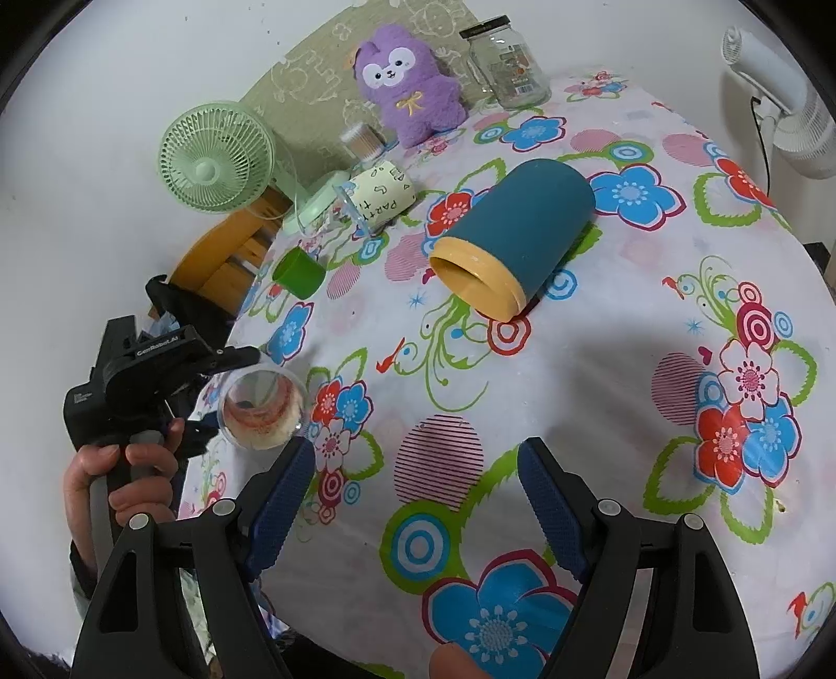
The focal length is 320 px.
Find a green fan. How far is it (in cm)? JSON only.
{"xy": [217, 157], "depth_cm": 35.3}
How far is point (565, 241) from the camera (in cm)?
16.9
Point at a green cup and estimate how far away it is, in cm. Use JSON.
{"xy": [299, 272], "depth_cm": 34.7}
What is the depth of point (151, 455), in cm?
15.6
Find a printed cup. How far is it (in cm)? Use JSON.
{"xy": [379, 196], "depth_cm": 29.8}
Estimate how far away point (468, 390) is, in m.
0.19
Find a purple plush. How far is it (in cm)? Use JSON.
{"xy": [408, 84], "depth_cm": 34.7}
